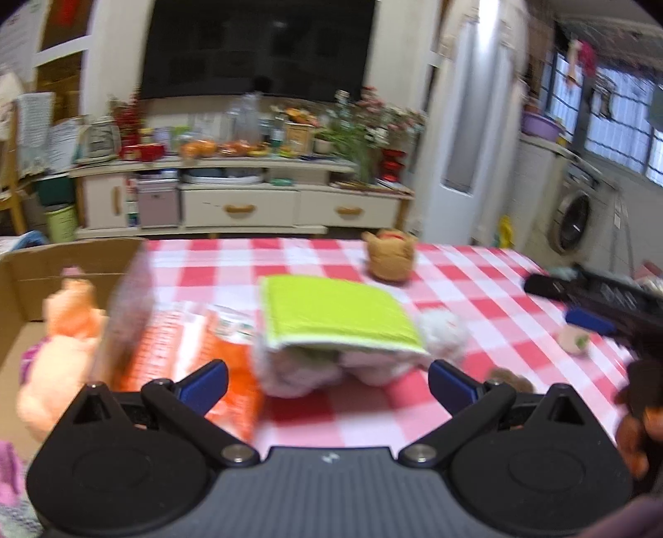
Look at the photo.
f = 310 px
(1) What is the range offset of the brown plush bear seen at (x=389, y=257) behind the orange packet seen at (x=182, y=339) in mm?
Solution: 224 millimeters
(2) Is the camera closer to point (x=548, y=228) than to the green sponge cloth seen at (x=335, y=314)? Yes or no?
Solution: no
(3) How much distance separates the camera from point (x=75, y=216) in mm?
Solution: 1090 millimeters
